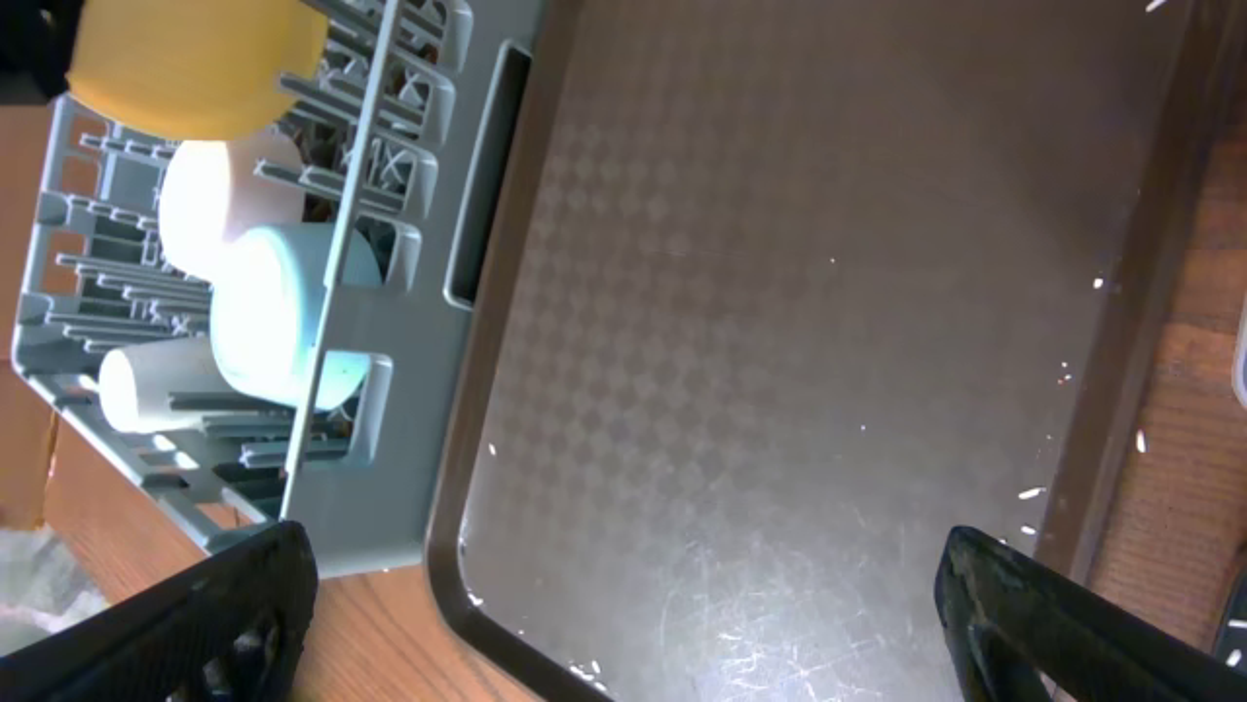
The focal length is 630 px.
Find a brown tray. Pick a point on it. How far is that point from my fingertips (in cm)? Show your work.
Where the fingertips would meet: at (616, 580), depth ≈ 9.5 cm
Brown tray: at (842, 223), depth ≈ 26.7 cm
Forward = object depth − fingertip depth = 26.7 − 9.5 = 17.2 cm
Right of the fingertips ≈ 9.5 cm
Down from the fingertips ≈ -8.8 cm
Straight-line distance = √(forward² + right² + down²) = √(17.2² + 9.5² + (-8.8)²) = 21.5 cm
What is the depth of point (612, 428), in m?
0.322
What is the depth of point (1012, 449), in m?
0.227
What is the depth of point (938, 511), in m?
0.238
